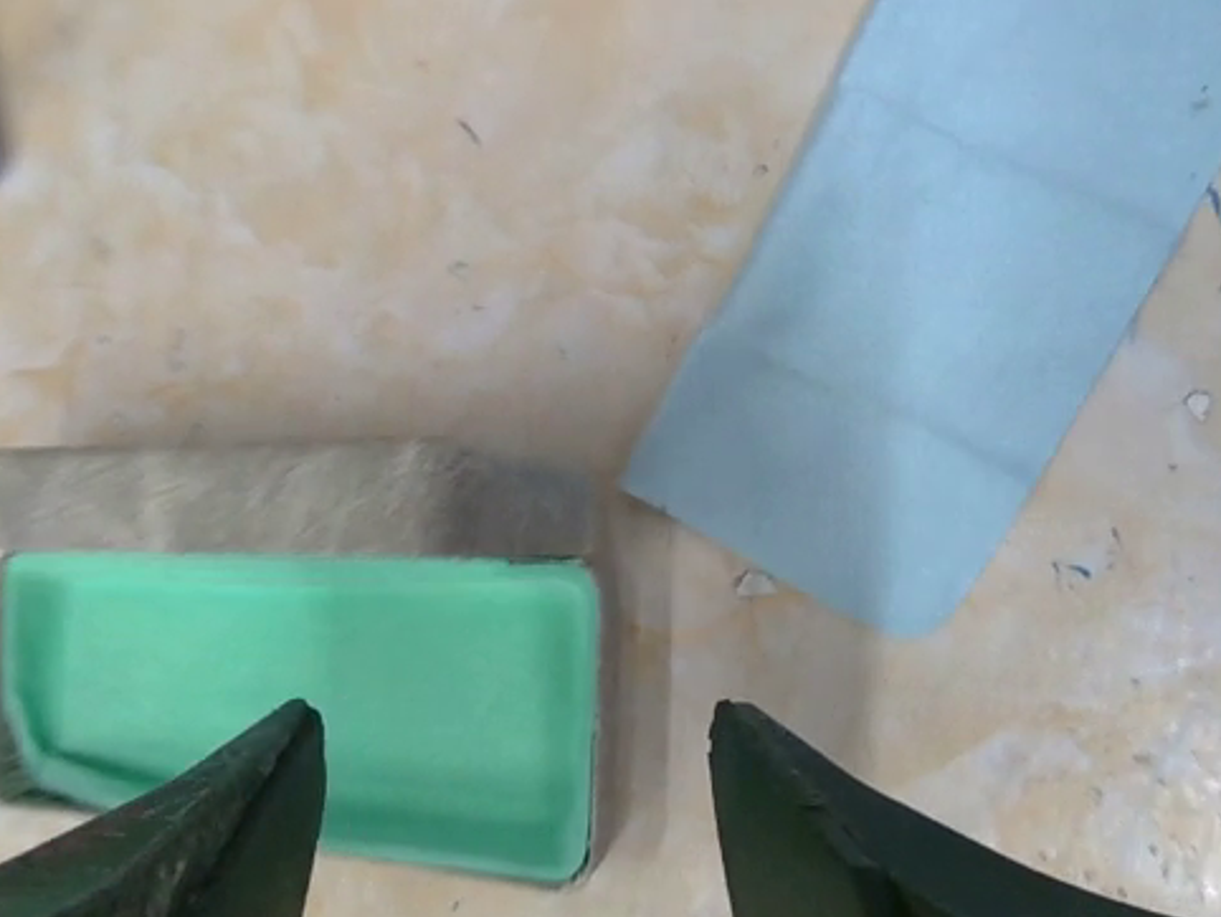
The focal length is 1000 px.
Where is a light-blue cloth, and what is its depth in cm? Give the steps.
Pixel: (1024, 132)
Opposite edges: (809, 140), (1127, 324)
Size in the image = sqrt((1127 - 809)^2 + (324 - 140)^2) = 367 px
Real size ≈ 6.9 cm
Depth = focal length * real size / size in the image = 1000 * 6.9 / 367 = 18.8 cm
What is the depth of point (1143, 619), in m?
0.177
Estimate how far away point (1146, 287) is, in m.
0.176
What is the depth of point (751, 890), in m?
0.126
